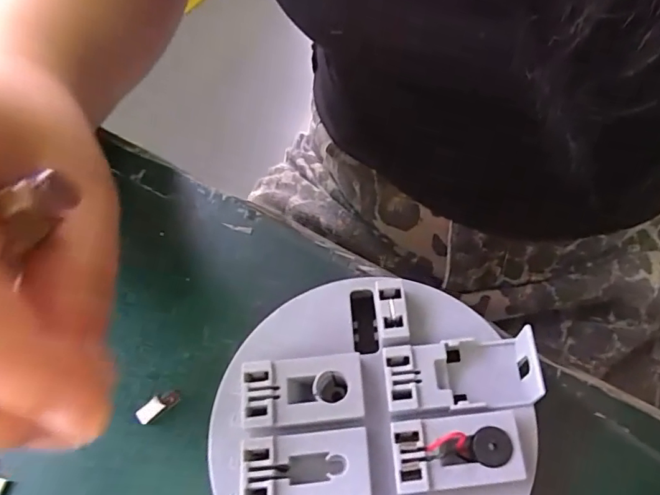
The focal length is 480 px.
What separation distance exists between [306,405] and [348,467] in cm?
2.3

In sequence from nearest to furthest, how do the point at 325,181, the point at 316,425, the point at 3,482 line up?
the point at 316,425, the point at 3,482, the point at 325,181

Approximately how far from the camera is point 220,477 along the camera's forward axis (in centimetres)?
14.7

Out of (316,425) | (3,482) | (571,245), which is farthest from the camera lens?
(571,245)

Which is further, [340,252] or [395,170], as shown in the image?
[395,170]

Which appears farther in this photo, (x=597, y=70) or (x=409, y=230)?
(x=409, y=230)

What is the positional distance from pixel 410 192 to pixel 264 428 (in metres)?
0.211

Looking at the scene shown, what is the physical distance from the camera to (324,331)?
0.167 metres

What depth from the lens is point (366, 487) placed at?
132 mm

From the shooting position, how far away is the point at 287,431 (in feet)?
0.470

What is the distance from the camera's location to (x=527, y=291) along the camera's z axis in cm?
31.7

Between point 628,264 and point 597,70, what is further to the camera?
point 628,264

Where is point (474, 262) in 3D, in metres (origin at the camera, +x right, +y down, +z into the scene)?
(0.100, 0.010, 0.315)

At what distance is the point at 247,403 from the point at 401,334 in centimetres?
5.3

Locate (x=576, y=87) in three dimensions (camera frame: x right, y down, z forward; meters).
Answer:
(0.086, -0.055, 0.164)

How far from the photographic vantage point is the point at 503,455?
130 millimetres

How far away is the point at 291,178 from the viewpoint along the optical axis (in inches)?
16.63

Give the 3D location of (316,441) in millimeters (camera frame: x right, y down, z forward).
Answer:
(-3, 59, 141)

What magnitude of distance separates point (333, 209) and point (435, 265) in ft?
0.313

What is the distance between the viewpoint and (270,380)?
0.495 feet

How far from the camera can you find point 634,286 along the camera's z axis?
0.305 m

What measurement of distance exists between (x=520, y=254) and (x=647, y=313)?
10.2 centimetres

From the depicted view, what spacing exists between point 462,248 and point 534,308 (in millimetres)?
67
